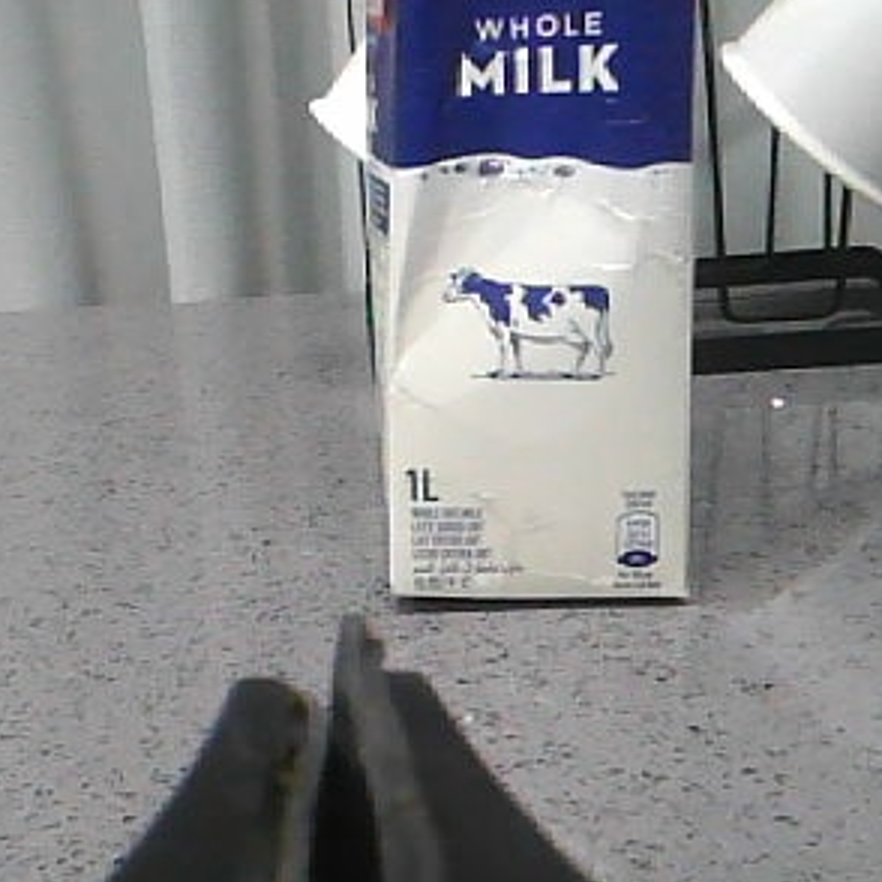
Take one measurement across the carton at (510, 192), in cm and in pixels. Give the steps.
Real size ≈ 7.4 cm
Endpoints: (370, 192), (691, 192)
Size in the image = 691 - 370 = 321 px
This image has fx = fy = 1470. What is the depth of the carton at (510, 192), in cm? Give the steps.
Distance from the camera = focal length × real size / size in the image = 1470 × 7.4 / 321 = 33.9 cm
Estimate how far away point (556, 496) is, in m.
0.357
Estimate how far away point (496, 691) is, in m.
0.334
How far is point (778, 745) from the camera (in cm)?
30.4
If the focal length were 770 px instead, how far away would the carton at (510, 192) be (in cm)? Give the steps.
Distance from the camera = focal length × real size / size in the image = 770 × 7.4 / 321 = 17.8 cm
